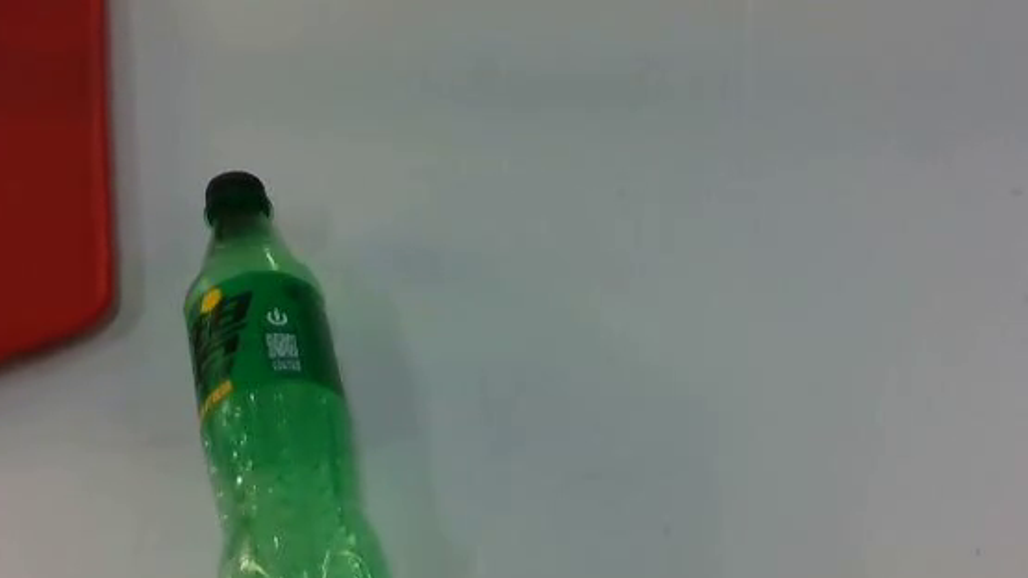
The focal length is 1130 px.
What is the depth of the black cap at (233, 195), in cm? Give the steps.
Real size ≈ 2.8 cm
Opposite edges: (205, 199), (266, 191)
Apparent size = √((266 - 205)² + (199 - 191)²) = 62 px
Distance from the camera = focal length · real size / apparent size = 1130 · 2.8 / 62 = 51.0 cm
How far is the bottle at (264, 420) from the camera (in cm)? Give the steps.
Real size ≈ 5.8 cm
Opposite edges: (200, 428), (348, 410)
Apparent size = √((348 - 200)² + (428 - 410)²) = 149 px
Distance from the camera = focal length · real size / apparent size = 1130 · 5.8 / 149 = 44.0 cm
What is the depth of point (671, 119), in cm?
62.8
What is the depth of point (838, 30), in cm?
67.4
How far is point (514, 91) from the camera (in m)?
0.642
